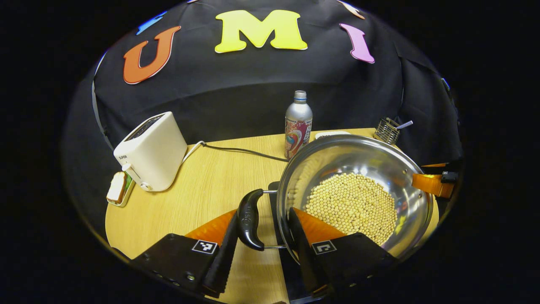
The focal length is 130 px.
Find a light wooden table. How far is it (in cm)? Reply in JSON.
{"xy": [202, 190], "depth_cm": 28.2}
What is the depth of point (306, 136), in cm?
31.1
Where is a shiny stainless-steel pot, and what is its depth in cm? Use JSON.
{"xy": [337, 156], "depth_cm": 21.0}
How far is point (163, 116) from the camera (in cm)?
29.6
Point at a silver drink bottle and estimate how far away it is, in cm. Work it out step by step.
Location: (298, 124)
Opposite edges: (285, 124), (311, 125)
Size in the image = √((311 − 285)² + (125 − 124)²) = 26 px
Physical size ≈ 6.1 cm
Distance = focal length × physical size / size in the image = 130 × 6.1 / 26 = 30.5 cm
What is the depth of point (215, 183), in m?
0.30
